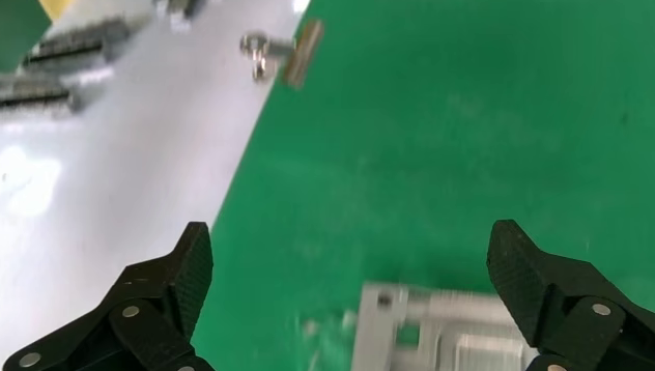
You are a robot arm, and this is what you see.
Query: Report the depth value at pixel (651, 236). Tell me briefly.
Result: The camera is 0.240 meters from pixel (651, 236).
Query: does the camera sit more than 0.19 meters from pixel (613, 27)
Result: Yes
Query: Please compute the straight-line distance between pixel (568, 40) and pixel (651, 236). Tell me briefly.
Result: It comes to 0.157 meters.
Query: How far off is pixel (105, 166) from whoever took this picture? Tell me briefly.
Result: The depth is 0.479 meters.
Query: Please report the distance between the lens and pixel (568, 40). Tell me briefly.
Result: 0.327 meters, roughly.
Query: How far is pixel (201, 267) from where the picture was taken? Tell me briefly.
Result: Its depth is about 0.142 meters.
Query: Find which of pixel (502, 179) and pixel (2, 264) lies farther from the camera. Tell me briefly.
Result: Pixel (2, 264).
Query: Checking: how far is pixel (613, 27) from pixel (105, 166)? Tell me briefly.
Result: It comes to 0.475 meters.
